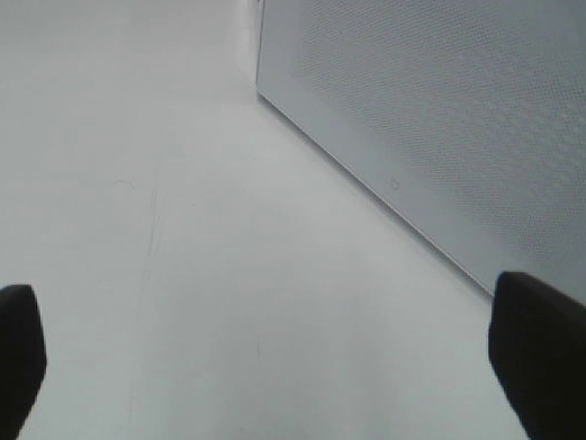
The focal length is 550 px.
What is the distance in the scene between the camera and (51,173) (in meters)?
0.465

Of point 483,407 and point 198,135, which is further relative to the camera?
point 198,135

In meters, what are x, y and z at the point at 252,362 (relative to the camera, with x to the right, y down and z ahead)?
(-0.028, 0.097, 0.387)

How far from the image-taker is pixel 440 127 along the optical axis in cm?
38.5

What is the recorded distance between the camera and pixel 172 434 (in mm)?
354

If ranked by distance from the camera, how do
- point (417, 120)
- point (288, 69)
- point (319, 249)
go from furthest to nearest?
point (288, 69)
point (319, 249)
point (417, 120)

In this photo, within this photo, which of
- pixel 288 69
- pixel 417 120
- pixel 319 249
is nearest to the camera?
pixel 417 120

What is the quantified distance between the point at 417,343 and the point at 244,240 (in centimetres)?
15.1

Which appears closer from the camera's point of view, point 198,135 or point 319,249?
point 319,249

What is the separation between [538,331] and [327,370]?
295 mm

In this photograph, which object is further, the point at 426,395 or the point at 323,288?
the point at 323,288

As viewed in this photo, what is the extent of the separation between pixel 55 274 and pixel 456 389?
296 millimetres

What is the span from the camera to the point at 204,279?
1.382 ft

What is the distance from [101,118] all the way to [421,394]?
0.360m

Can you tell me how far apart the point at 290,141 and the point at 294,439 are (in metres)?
0.263

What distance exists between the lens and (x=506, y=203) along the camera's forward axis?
1.222ft

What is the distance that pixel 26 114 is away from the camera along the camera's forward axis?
504mm

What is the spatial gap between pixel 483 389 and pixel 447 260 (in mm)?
104

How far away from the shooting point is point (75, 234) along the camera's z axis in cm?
43.2

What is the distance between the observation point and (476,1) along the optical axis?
31.8cm

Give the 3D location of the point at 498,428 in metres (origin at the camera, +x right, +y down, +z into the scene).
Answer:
(0.134, 0.135, 0.381)

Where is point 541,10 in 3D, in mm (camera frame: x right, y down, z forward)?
(131, -110, 293)

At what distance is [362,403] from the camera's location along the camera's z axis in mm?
380
